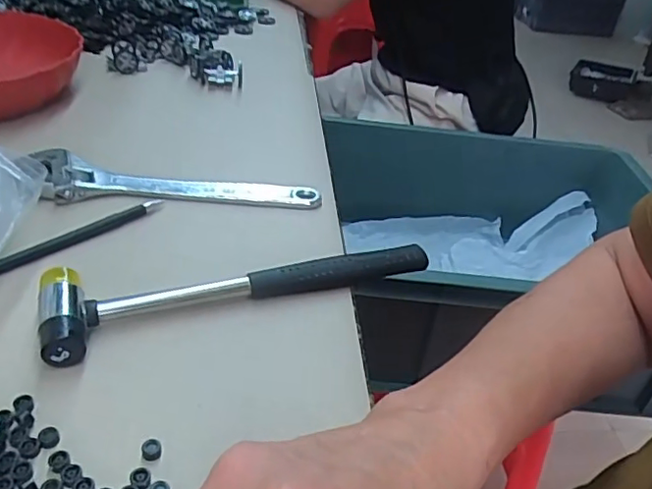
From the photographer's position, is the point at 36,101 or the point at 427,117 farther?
the point at 427,117

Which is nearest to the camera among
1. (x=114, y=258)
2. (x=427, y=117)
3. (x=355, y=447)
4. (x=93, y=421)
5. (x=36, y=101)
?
(x=355, y=447)

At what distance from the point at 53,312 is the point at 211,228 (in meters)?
0.156

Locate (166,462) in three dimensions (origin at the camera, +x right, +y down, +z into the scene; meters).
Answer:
(-0.075, 0.102, 0.267)

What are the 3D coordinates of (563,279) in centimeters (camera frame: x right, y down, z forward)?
(14.1, 2.1, 33.7)

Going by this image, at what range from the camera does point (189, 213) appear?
449 mm

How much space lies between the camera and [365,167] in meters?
0.854

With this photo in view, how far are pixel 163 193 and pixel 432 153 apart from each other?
47.4 centimetres

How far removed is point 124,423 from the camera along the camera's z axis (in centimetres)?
28.2

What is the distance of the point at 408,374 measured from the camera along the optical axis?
0.627 metres

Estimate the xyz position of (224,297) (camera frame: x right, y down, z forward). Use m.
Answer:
(-0.063, 0.033, 0.354)

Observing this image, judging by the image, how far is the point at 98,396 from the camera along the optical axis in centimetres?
29.4

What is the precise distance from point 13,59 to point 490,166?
63.0 cm

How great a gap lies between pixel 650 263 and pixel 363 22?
195.7 centimetres

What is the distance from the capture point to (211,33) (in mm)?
827

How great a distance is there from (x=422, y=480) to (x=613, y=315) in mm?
179

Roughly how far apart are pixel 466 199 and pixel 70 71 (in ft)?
1.886

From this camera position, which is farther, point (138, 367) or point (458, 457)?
point (138, 367)

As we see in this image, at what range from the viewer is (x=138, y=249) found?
42.8 centimetres

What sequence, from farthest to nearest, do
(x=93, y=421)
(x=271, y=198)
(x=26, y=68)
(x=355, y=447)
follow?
(x=26, y=68) > (x=271, y=198) > (x=93, y=421) > (x=355, y=447)

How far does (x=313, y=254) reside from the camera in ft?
1.503

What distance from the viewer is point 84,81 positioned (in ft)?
2.157

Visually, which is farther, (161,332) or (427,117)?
(427,117)
